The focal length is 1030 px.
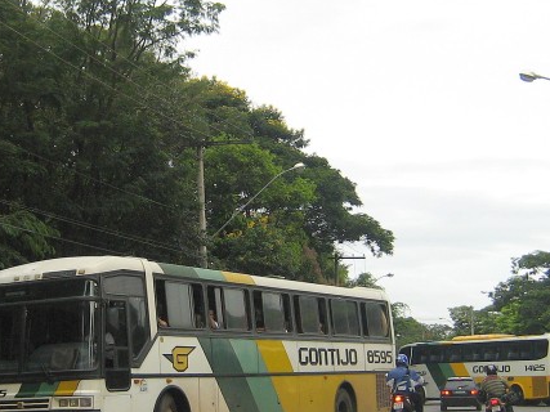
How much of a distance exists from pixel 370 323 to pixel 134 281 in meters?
9.56

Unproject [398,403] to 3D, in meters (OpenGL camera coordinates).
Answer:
(2.51, -4.01, -21.01)

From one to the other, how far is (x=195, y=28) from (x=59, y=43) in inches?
196

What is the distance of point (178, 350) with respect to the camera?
17.4 metres

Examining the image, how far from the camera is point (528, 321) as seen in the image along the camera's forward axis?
216 feet

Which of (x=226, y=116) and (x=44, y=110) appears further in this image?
(x=226, y=116)

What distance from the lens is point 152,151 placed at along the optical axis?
103 ft

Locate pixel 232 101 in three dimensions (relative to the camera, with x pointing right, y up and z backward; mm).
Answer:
(-2635, 6506, -63468)

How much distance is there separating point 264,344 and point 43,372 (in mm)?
5865

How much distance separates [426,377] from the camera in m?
50.6

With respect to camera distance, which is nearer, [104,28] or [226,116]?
[104,28]

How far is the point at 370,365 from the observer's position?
971 inches

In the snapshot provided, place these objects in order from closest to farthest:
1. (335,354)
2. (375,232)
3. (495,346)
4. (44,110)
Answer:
(335,354) → (44,110) → (495,346) → (375,232)

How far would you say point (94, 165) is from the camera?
30136mm

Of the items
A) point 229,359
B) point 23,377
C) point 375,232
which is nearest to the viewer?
point 23,377

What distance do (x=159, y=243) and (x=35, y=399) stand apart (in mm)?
17976

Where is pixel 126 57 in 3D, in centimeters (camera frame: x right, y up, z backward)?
(-462, 464, -3182)

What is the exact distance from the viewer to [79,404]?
48.8 feet

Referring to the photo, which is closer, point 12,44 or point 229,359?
point 229,359

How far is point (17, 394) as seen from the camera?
602 inches

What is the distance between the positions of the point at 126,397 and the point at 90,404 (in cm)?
86

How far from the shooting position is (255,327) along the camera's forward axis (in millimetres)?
20059

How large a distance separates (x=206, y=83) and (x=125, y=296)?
2361cm
